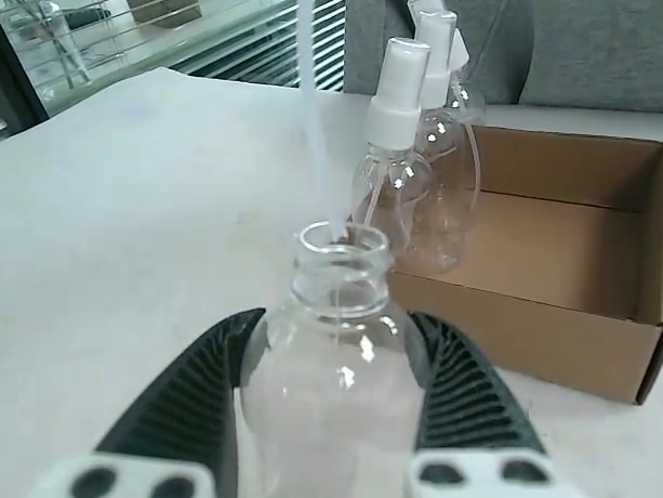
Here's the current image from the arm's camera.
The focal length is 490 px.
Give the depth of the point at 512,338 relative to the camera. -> 22.8 cm
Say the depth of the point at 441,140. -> 25.0 cm
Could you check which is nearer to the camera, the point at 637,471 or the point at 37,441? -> the point at 637,471
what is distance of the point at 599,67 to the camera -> 37.6 cm
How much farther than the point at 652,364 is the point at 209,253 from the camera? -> 13.8 cm
